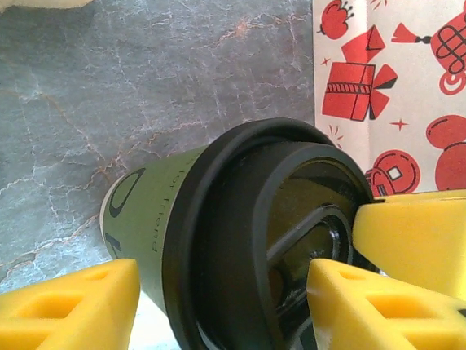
Horizontally in the image, the red-and-white paper bag seen at (406,65) is, relative to the black lid, to the right.
toward the red-and-white paper bag seen at (406,65), the camera-relative depth direction for the black lid: farther
The black lid is the target; the vertical direction the red-and-white paper bag seen at (406,65) needs to travel in the image is down.
